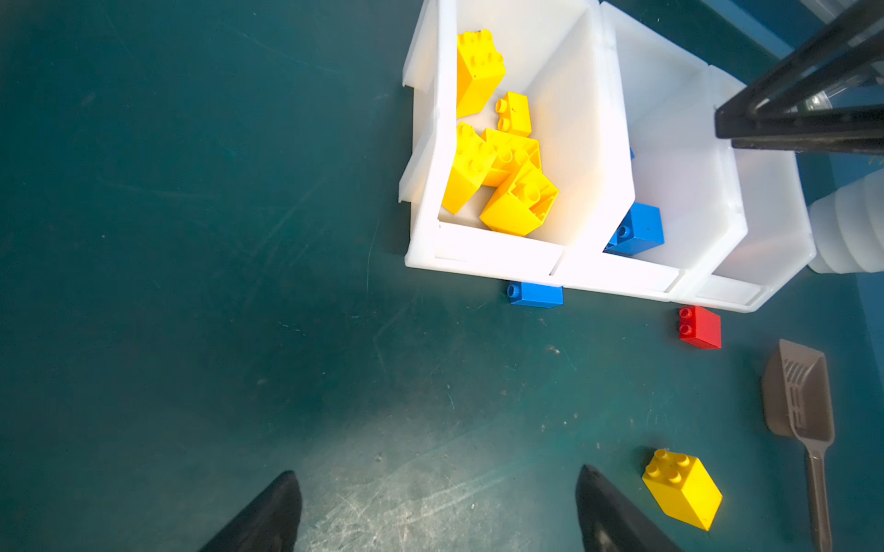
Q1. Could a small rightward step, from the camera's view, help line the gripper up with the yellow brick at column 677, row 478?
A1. Yes.

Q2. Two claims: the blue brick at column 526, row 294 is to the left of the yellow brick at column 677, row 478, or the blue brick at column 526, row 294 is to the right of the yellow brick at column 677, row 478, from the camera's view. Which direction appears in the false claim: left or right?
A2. Right.

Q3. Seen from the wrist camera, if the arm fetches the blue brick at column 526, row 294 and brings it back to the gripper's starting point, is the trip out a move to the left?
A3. No.

